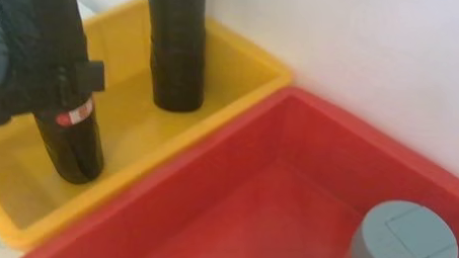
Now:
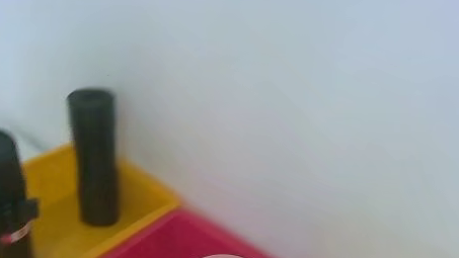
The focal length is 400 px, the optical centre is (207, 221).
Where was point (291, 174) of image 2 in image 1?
out of view
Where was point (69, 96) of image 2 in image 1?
out of view
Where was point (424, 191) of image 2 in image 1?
out of view
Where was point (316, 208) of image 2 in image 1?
out of view
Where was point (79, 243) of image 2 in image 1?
[154, 133]
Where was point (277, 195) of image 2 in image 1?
out of view
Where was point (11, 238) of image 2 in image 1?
[70, 118]
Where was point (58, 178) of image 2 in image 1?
[126, 47]
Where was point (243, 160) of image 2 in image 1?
out of view
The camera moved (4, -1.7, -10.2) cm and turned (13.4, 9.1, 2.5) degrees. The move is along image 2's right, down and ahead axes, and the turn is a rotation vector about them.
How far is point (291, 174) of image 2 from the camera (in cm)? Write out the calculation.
Same point in image 1: out of view, so can't triangulate
Estimated depth ≈ 33.1 cm
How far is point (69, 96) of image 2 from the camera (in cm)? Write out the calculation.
Same point in image 1: out of view, so can't triangulate
Estimated depth ≈ 38.7 cm
